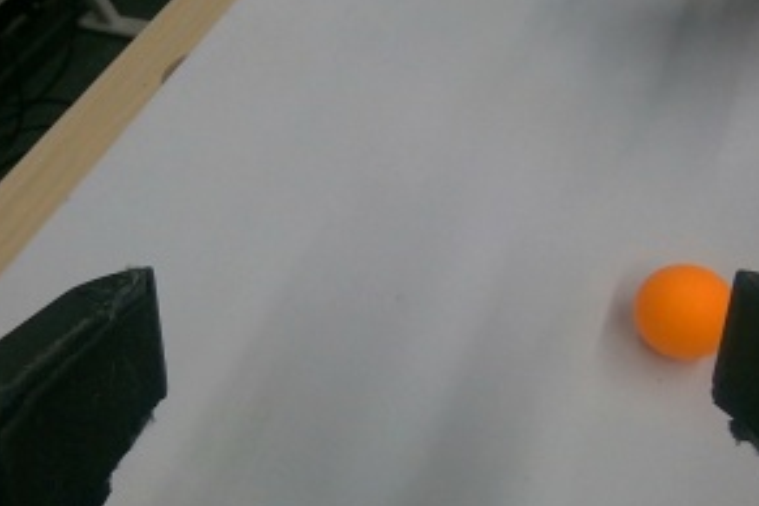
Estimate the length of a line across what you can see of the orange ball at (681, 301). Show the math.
Real size: about 3.8 cm
Opposite edges: (671, 354), (689, 265)
Size in the image = sqrt((689 - 671)^2 + (354 - 265)^2) = 91 px
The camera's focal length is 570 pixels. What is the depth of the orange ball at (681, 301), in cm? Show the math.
Depth = focal length * real size / size in the image = 570 * 3.8 / 91 = 23.8 cm
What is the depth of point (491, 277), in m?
0.293
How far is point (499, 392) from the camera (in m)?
0.261
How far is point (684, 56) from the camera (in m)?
0.348
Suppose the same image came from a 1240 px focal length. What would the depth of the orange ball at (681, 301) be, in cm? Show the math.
Depth = focal length * real size / size in the image = 1240 * 3.8 / 91 = 51.8 cm
